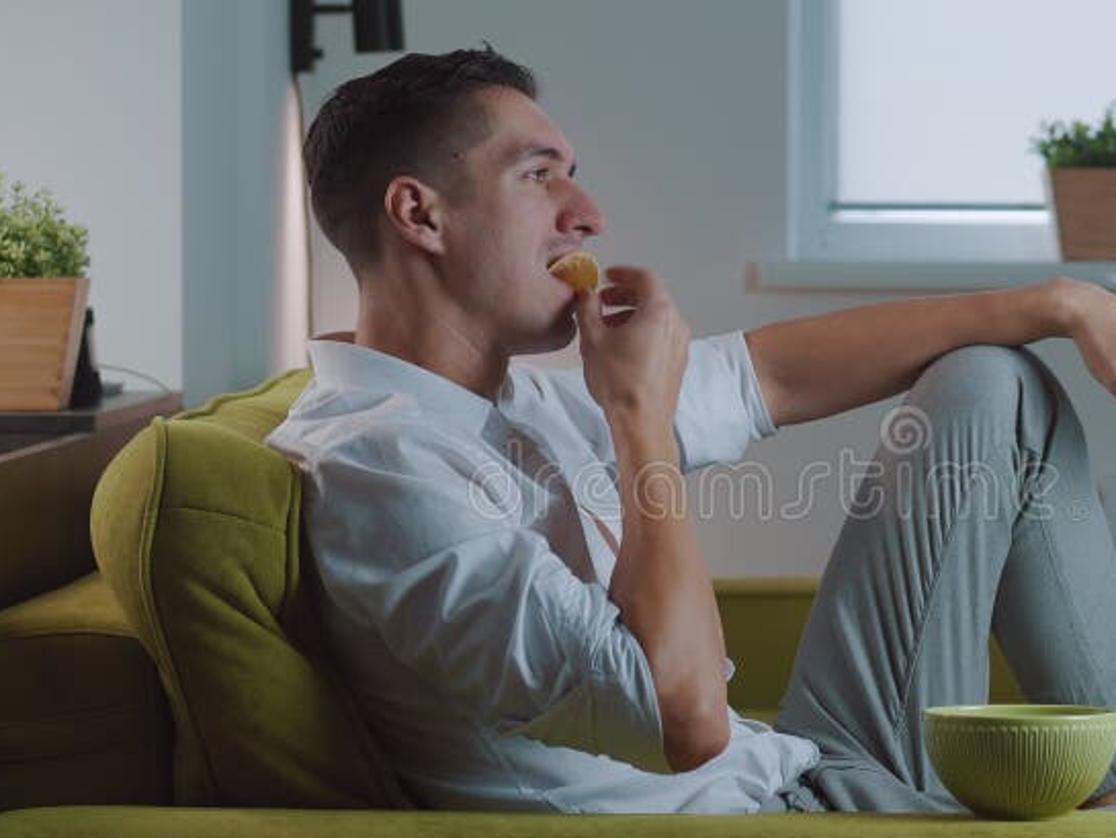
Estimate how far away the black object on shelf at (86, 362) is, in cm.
326.0
